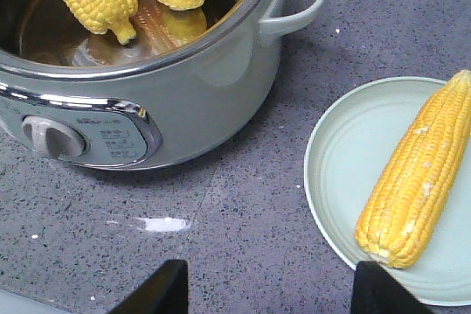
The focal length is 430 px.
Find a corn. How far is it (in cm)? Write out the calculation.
Position in the image: (398, 219)
Opposite edges: (394, 151), (452, 181)
Span in the image = √((452 - 394)² + (181 - 151)²) = 65 px
Real span ≈ 4.9 cm
Distance = focal length × real span / span in the image = 430 × 4.9 / 65 = 32.4 cm
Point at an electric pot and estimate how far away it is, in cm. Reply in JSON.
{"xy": [152, 112], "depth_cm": 28.2}
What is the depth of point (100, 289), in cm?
33.3
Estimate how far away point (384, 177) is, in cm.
33.8
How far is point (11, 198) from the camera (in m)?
0.360
